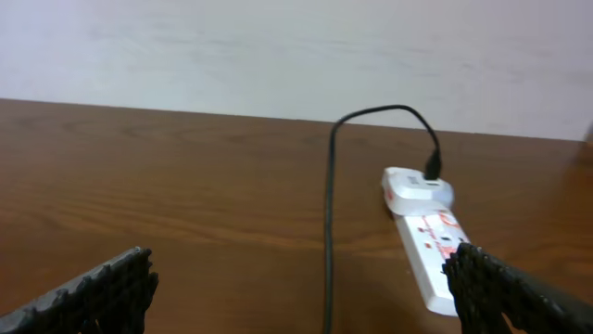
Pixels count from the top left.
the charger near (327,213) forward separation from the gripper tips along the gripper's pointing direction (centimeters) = 24.4
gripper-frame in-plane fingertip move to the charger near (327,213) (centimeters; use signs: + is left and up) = -4.0, -13.8
